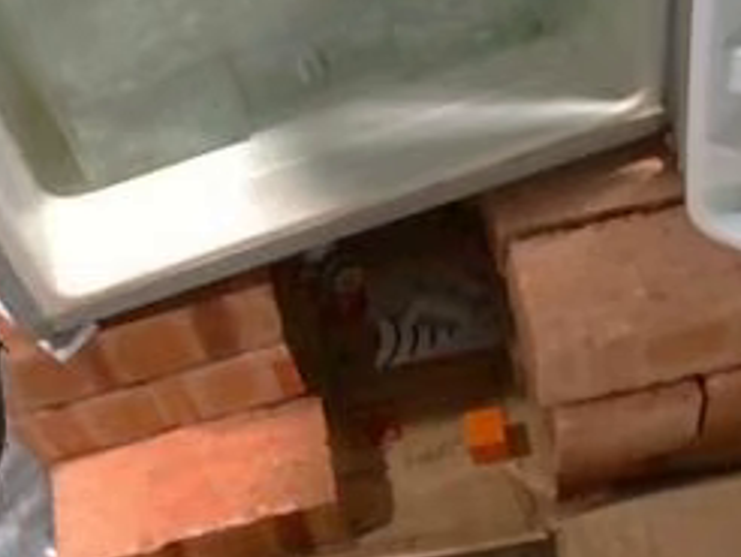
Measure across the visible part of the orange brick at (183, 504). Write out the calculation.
Actual size: about 20.4 cm
Edge pixels: (57, 535), (329, 470)
Size in pixels = sqrt((329 - 57)^2 + (535 - 470)^2) = 280 px
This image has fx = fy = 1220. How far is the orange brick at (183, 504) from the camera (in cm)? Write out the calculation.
Distance = focal length * actual size / size in pixels = 1220 * 20.4 / 280 = 88.9 cm
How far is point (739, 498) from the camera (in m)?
0.795
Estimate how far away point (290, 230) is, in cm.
78.6
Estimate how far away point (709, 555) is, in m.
0.797
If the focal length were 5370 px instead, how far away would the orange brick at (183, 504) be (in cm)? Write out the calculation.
Distance = focal length * actual size / size in pixels = 5370 * 20.4 / 280 = 391.2 cm
